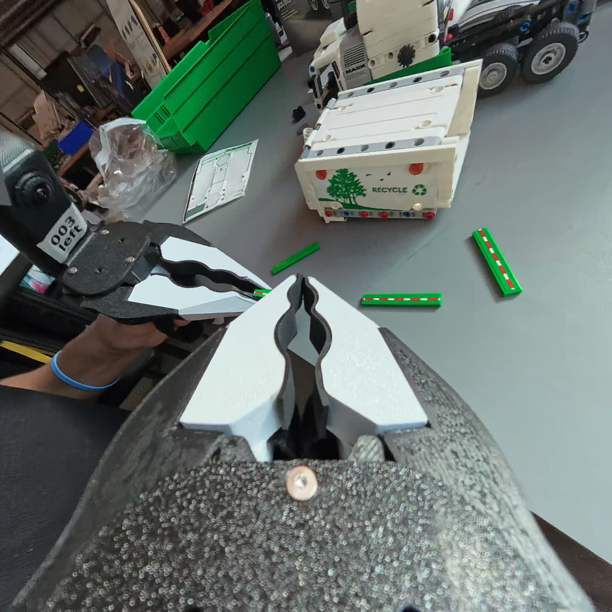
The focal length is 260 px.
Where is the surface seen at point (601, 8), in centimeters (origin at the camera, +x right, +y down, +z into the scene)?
(23.3, -23.5, 20.3)

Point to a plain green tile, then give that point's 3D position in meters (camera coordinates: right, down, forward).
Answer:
(295, 258), at (-0.009, -0.042, 0.230)

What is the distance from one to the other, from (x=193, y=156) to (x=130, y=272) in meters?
0.458

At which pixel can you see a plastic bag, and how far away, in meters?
[132,162], 0.537 meters

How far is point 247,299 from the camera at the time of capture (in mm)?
192

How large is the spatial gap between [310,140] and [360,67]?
0.366 feet

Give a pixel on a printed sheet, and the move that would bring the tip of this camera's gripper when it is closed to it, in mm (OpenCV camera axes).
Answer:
(220, 178), offset (-130, -179, 241)

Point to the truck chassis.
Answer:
(529,43)

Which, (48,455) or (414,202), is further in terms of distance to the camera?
(48,455)

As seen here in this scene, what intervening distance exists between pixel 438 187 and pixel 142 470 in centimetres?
19.2

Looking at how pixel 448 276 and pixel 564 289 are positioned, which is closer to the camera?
pixel 564 289

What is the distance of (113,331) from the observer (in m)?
0.246

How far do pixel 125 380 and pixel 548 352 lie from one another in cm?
43.6

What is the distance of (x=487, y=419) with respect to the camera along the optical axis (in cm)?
11.8

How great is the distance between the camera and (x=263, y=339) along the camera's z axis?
90 millimetres

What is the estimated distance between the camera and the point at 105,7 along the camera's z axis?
15.897 feet

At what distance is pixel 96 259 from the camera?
20.0 cm

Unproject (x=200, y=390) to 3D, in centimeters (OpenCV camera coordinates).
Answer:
(-3.0, 2.4, 7.2)

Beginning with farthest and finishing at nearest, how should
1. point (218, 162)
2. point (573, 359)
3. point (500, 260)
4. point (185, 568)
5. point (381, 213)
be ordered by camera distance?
point (218, 162), point (381, 213), point (500, 260), point (573, 359), point (185, 568)

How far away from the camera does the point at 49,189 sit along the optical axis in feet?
0.529

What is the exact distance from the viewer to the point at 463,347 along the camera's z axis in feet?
0.448
